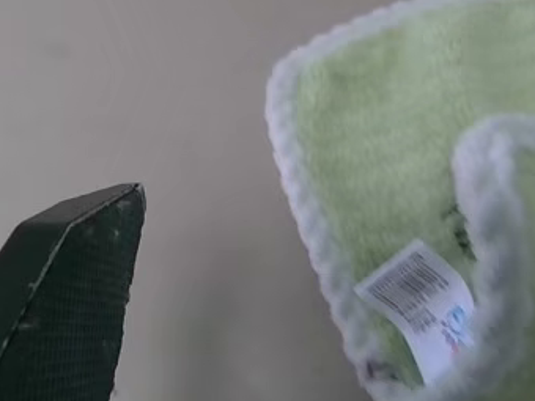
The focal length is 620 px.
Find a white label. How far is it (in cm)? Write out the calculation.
Pixel: (419, 307)
Edges: (389, 259), (459, 352)
Apparent span = √((459 - 389)² + (352 - 259)²) = 116 px
Actual span ≈ 2.3 cm
Depth = focal length · actual span / apparent span = 620 · 2.3 / 116 = 12.3 cm
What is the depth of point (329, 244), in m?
0.135
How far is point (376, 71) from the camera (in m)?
0.162
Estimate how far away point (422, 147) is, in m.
0.147
